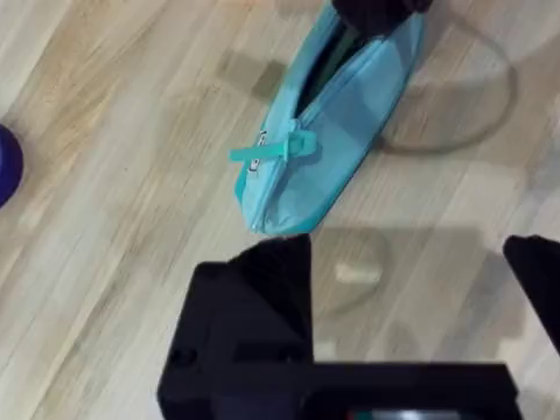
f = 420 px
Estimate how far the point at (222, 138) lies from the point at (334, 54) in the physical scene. 145 millimetres
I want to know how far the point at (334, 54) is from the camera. 279 millimetres
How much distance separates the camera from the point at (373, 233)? 351 millimetres
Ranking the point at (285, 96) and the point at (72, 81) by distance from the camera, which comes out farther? the point at (72, 81)
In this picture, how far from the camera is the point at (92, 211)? 406 millimetres
